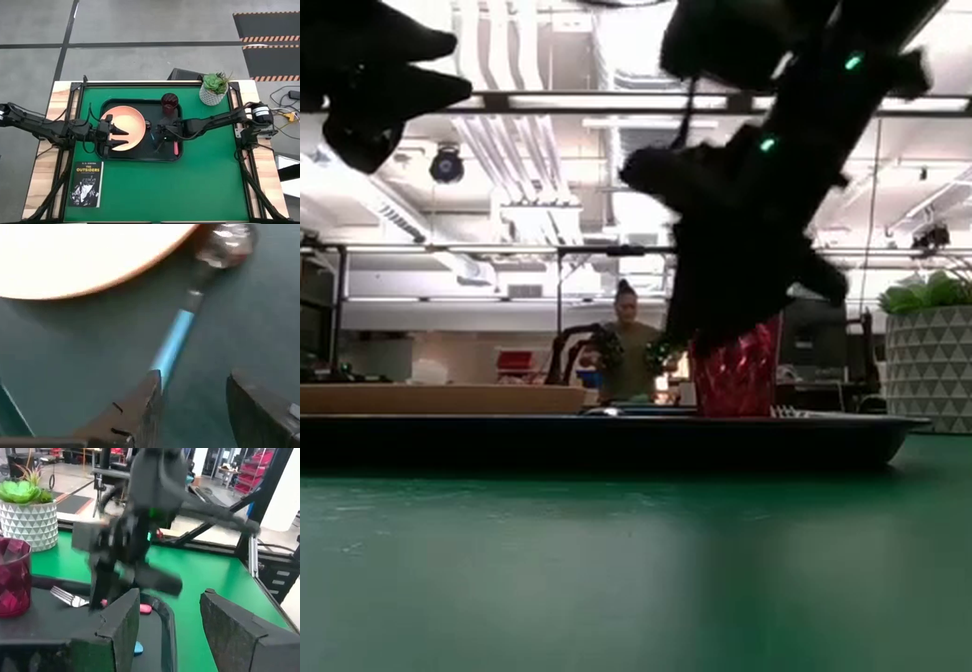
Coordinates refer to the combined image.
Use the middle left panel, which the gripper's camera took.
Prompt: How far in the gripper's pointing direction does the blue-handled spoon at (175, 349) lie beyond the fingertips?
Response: 5.3cm in the pointing direction.

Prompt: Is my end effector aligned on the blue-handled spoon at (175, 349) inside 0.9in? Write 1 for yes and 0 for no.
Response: 1

